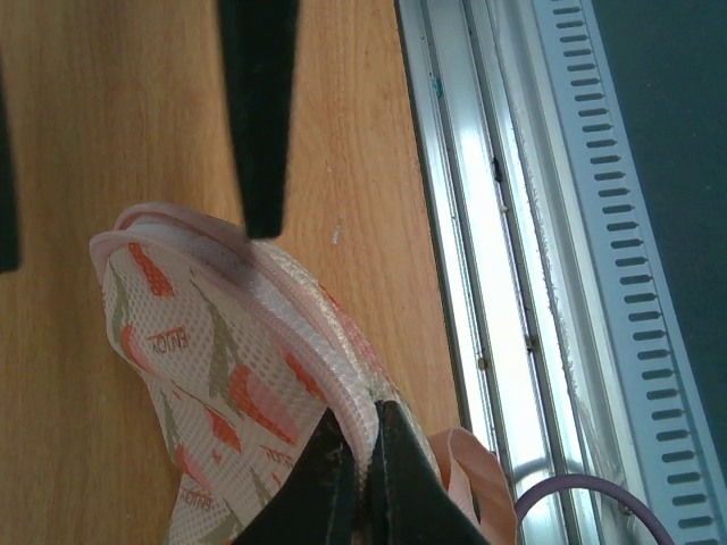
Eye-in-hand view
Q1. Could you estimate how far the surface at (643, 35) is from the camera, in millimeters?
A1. 293mm

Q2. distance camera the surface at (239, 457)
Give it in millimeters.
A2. 158mm

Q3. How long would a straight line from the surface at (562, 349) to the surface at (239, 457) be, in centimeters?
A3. 18.8cm

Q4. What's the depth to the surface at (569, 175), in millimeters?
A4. 274mm

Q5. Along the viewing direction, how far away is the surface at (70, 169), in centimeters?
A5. 28.0cm

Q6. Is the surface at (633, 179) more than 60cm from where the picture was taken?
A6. nope

